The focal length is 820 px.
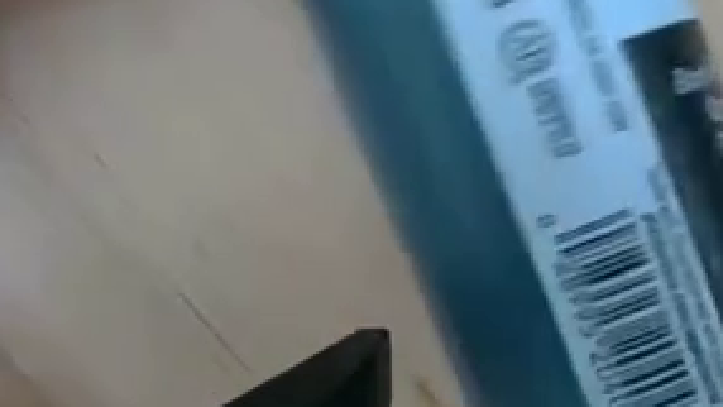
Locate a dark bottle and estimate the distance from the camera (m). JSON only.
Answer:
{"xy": [537, 170], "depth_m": 0.087}

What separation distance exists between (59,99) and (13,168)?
0.045 feet

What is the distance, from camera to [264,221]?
14.7 centimetres

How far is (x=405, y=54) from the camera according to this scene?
0.090 m

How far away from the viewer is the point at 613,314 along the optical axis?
0.284 ft

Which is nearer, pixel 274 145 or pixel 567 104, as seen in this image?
pixel 567 104

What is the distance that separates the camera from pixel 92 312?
152mm

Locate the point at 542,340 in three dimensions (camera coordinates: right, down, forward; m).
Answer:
(0.020, 0.015, 0.090)

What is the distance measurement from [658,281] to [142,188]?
0.094 m

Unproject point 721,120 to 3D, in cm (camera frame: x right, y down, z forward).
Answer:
(4.1, -1.0, 8.9)

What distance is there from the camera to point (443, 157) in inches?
3.57

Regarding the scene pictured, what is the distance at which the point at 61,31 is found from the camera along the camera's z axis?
14.9 cm

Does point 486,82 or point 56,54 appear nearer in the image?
point 486,82

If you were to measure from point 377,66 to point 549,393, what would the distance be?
0.041m

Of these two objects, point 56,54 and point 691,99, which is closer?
point 691,99

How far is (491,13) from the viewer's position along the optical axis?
86 millimetres

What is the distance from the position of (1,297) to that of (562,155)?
0.108 meters

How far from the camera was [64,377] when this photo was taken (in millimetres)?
154
